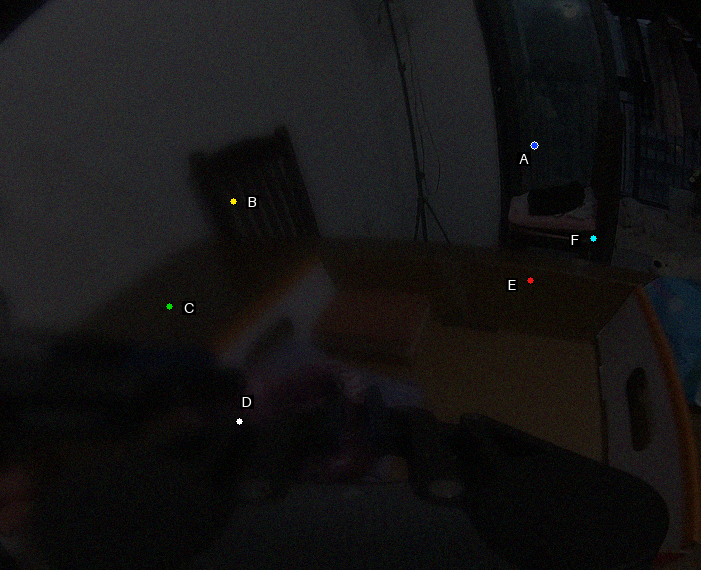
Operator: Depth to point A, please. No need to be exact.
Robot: 1370 mm
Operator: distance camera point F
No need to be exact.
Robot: 1038 mm
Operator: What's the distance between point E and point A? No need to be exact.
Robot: 1642 mm
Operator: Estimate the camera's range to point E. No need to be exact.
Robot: 259 mm
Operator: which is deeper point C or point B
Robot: Point B
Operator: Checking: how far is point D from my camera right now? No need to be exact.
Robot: 88 mm
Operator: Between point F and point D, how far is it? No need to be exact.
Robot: 1441 mm
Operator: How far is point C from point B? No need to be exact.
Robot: 449 mm
